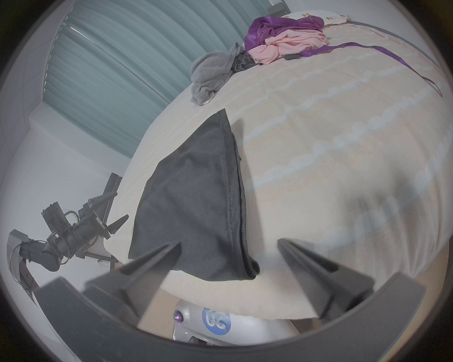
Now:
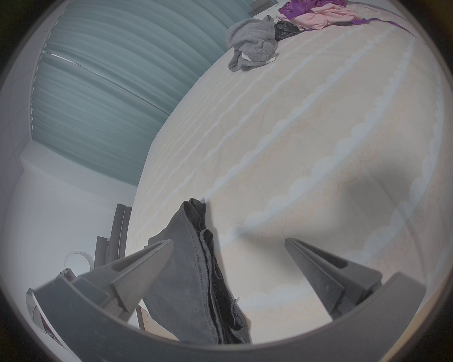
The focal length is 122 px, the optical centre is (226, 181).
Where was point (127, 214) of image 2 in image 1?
[118, 182]
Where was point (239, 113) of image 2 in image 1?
[169, 146]
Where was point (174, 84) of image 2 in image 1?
[178, 76]
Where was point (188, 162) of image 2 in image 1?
[147, 165]
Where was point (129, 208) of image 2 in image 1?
[120, 178]
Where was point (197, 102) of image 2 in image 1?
[174, 113]
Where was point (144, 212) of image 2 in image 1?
[125, 187]
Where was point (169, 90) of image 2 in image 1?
[172, 80]
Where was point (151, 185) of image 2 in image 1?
[133, 169]
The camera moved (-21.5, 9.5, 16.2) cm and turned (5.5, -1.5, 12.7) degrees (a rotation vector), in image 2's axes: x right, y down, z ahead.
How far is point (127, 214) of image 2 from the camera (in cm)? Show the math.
Same point in image 1: (118, 182)
Lens distortion: too large to triangulate
Depth by eye ≈ 177.0 cm
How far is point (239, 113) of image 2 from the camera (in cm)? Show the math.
Same point in image 1: (169, 146)
Lens distortion: too large to triangulate
Depth by eye ≈ 21.4 cm
